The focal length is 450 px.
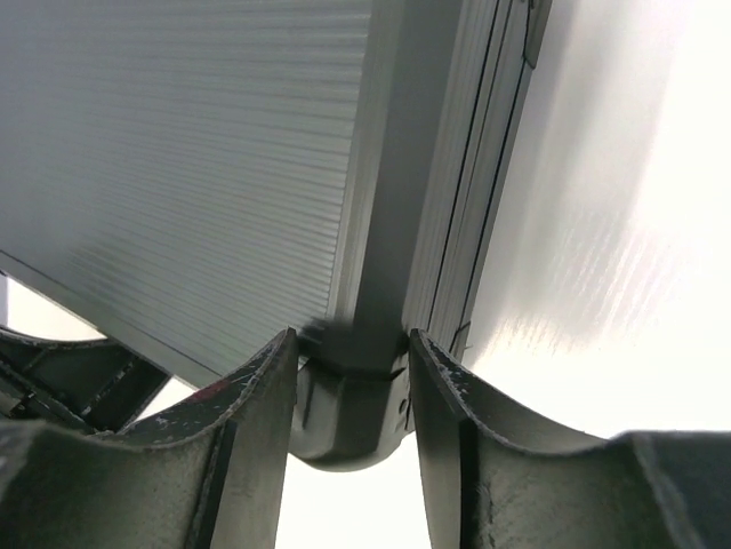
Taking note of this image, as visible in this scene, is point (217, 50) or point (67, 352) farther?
point (67, 352)

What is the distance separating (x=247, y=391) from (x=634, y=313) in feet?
0.535

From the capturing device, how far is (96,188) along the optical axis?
0.211 meters

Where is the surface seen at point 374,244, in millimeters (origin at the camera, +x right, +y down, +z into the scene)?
(3, -10, 133)

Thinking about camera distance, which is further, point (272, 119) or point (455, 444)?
point (272, 119)

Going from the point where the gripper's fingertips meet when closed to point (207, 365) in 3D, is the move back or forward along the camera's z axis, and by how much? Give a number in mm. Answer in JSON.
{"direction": "forward", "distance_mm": 35}

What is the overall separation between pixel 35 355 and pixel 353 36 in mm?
237

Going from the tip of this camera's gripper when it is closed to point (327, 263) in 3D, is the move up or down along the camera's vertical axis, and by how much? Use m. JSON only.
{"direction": "up", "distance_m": 0.025}

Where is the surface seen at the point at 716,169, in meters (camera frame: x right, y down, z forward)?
(0.129, -0.040, 0.163)

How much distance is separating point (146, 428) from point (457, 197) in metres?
0.120

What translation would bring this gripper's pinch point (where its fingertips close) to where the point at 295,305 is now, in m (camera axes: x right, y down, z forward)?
(-0.020, -0.011, 0.005)

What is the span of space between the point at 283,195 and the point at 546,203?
11.5 cm

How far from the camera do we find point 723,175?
0.531 ft

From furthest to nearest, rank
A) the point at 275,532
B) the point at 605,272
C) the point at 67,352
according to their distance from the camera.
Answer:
the point at 67,352 > the point at 605,272 > the point at 275,532

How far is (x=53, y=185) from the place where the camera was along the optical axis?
0.757ft

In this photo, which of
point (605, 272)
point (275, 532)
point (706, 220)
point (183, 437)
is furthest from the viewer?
point (605, 272)

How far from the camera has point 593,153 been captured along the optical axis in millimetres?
183

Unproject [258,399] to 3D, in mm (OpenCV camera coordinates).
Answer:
(-21, 24, 89)

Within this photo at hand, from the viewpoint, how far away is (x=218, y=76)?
0.161 metres

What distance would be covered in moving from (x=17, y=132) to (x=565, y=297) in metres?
0.294

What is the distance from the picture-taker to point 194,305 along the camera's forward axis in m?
0.184

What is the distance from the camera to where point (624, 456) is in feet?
0.116

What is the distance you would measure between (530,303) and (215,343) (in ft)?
0.455

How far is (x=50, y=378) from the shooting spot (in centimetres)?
24.4

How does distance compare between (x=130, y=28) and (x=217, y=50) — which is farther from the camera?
(x=130, y=28)

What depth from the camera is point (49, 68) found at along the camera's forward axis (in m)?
0.216

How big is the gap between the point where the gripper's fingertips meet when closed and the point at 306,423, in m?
0.033
